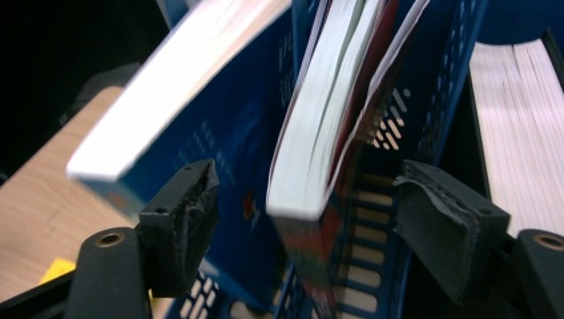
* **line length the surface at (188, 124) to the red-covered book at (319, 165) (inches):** 3
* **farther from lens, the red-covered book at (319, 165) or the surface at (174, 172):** surface at (174, 172)
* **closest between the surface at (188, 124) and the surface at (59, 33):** surface at (188, 124)
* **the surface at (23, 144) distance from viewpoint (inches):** 54
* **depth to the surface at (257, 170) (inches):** 8
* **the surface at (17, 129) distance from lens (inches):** 52
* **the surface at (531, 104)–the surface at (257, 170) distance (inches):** 6
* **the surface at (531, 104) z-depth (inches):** 5
